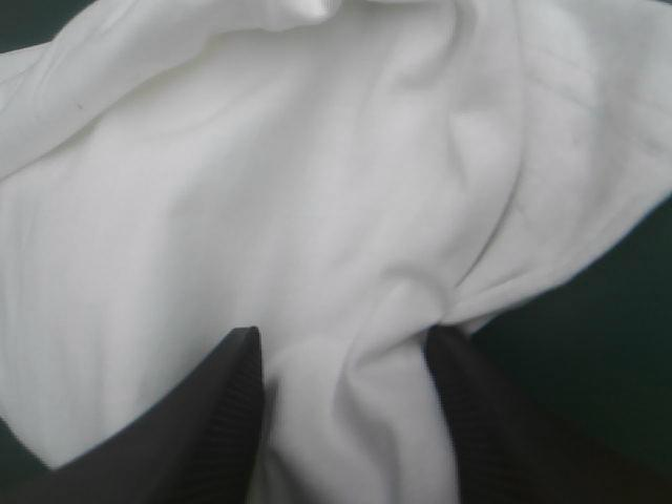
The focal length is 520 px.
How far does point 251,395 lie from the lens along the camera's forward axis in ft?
0.356

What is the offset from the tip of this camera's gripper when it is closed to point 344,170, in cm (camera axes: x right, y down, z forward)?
(0.1, -4.6, 0.3)

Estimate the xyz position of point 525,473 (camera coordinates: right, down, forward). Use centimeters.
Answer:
(2.4, 3.1, 6.6)

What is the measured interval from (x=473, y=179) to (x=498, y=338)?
3.9 centimetres

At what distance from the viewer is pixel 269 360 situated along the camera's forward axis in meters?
0.124

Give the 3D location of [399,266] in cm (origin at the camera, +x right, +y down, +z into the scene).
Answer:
(1.4, 0.9, 11.4)

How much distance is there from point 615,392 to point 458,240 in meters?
0.045

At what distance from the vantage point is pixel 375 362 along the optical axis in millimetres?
113

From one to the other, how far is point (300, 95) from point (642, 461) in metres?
0.110

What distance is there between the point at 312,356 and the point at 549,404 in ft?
0.176

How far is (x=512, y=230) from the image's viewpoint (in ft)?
0.365

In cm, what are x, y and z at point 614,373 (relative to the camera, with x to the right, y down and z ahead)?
(5.8, 3.0, 10.9)

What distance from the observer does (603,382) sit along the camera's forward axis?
111 mm

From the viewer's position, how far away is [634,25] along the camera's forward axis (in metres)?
0.106

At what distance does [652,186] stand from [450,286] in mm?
44

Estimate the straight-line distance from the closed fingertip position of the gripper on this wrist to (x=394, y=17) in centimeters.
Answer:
8.3

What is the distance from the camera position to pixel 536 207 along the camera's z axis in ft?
0.361

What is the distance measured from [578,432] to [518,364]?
0.042 m

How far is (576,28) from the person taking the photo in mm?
111

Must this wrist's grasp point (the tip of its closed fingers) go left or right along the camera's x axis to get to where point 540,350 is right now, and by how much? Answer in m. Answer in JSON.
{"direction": "right", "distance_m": 0.045}

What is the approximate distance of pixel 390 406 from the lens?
10.7cm
